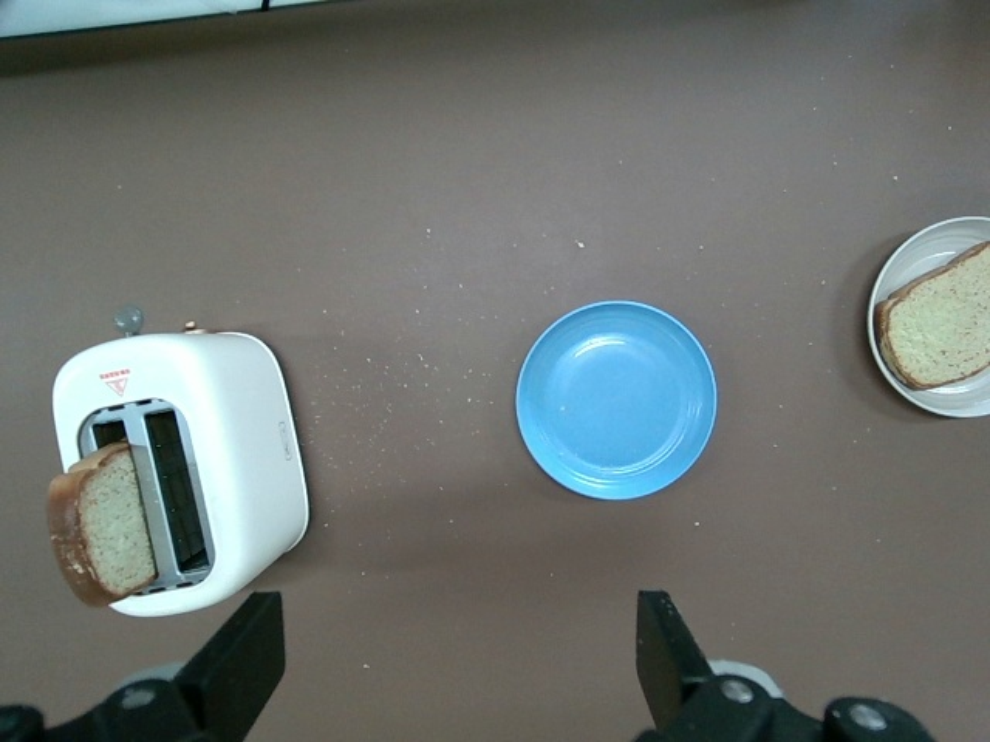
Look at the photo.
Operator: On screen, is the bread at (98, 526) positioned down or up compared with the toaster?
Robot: down
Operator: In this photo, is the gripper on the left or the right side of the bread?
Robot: right
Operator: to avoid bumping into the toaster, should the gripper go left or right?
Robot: right
